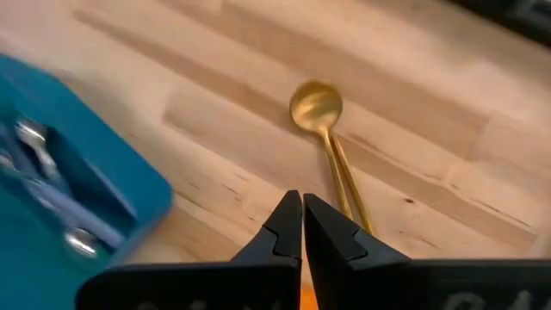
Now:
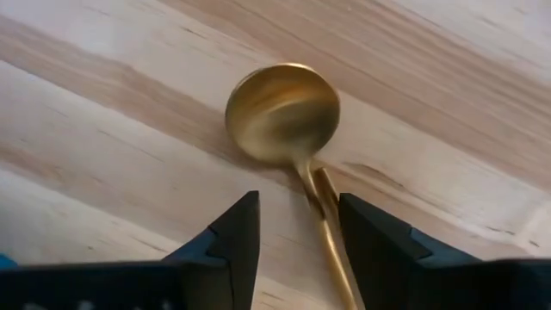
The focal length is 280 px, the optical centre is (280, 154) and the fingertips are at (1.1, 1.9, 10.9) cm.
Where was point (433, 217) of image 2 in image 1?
[395, 167]
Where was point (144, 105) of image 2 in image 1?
[252, 102]
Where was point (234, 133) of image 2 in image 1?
[293, 115]
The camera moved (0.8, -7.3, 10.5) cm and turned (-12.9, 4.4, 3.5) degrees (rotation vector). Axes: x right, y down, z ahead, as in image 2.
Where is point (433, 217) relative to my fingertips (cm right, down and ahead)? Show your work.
In image 1: (395, 167)
Lens distortion: small
Corrected for the turn = (395, 167) rotated by (12.9, -4.4, -3.5) degrees = (371, 98)
Shift in y = 98 − 217 = -119 px
Pixels from centre = 98 − 154 = -56 px
Depth = (focal length × move down − pixels from centre × move ahead) / shift = (280 × (-7.3) − (-56) × 10.5) / (-119) = (-2044 − (-588)) / (-119) = -1456 / (-119) = 12.2 cm
Right of the camera = (x − centre x) × depth / focal length = (433 − 280) × 12.2 / 280 = 6.7 cm
Down from the camera = (y − centre y) × depth / focal length = (217 − 154) × 12.2 / 280 = 2.7 cm
Offset = (right, down, depth) − fingertips = (6.7, 2.7, 12.2) − (1.1, 1.9, 10.9) = (5.6, 0.8, 1.3) cm
Between the fingers? no
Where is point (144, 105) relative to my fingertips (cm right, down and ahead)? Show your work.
In image 1: (252, 102)
Lens distortion: small
Corrected for the turn = (252, 102) rotated by (12.9, -4.4, -3.5) degrees = (222, 34)
Shift in x = 222 − 144 = 78 px
Pixels from centre = 222 − 280 = -58 px
Depth = (focal length × move right − pixels from centre × move ahead) / shift = (280 × 0.8 − (-58) × 10.5) / 78 = (224 − (-609)) / 78 = 833 / 78 = 10.7 cm
Right of the camera = (x − centre x) × depth / focal length = (144 − 280) × 10.7 / 280 = -5.2 cm
Down from the camera = (y − centre y) × depth / focal length = (105 − 154) × 10.7 / 280 = -1.9 cm
Offset = (right, down, depth) − fingertips = (-5.2, -1.9, 10.7) − (1.1, 1.9, 10.9) = (-6.3, -3.8, -0.2) cm
Between the fingers? no
